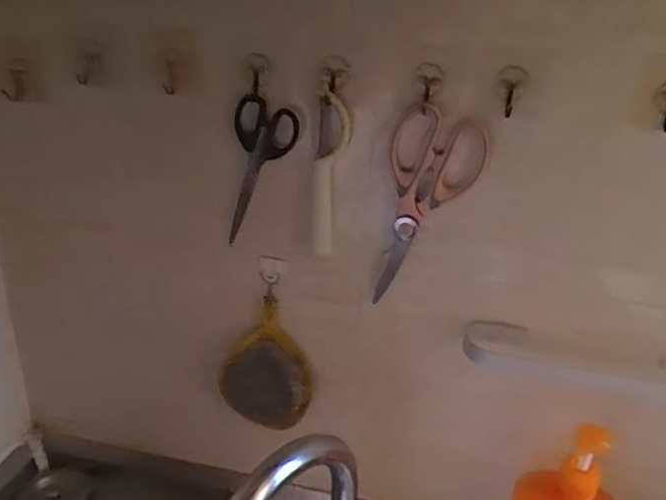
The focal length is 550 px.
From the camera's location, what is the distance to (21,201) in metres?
0.66

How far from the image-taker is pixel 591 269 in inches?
21.64

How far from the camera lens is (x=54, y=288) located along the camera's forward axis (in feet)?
2.39

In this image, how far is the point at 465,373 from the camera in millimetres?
592

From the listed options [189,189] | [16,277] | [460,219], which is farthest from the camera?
[16,277]

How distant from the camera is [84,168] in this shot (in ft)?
2.01

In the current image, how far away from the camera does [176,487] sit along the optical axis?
28.16 inches

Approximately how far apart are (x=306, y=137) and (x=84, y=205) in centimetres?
29.2

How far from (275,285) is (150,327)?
0.25 metres

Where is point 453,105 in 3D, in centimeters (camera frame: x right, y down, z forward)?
(10.4, -12.5, 47.7)

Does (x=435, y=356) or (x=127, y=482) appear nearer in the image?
(x=435, y=356)

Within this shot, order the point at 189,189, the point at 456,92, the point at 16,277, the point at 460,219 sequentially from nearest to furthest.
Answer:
1. the point at 456,92
2. the point at 460,219
3. the point at 189,189
4. the point at 16,277

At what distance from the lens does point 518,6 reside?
0.54 metres

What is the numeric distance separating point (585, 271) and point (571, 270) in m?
0.01

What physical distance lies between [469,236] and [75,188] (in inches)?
17.28

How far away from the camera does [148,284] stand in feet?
2.33

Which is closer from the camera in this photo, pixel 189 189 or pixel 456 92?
pixel 456 92

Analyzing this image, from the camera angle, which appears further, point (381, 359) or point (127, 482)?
point (127, 482)

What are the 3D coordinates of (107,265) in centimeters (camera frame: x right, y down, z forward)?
(-28.1, 1.9, 69.6)

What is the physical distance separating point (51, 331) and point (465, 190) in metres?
0.59

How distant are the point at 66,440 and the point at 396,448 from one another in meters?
0.45

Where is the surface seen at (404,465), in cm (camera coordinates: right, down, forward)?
(8.3, 25.0, 64.0)

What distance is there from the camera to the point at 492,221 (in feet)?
1.72
